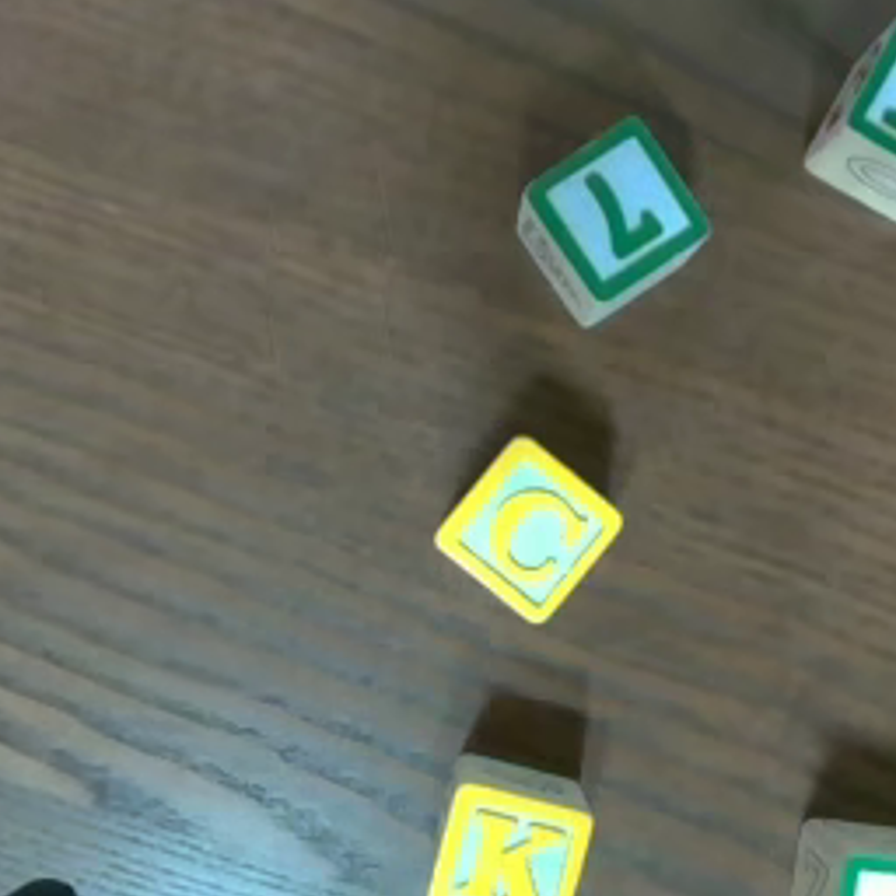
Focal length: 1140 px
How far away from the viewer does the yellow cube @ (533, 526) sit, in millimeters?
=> Around 241 mm
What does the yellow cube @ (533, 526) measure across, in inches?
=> Around 1.1 in
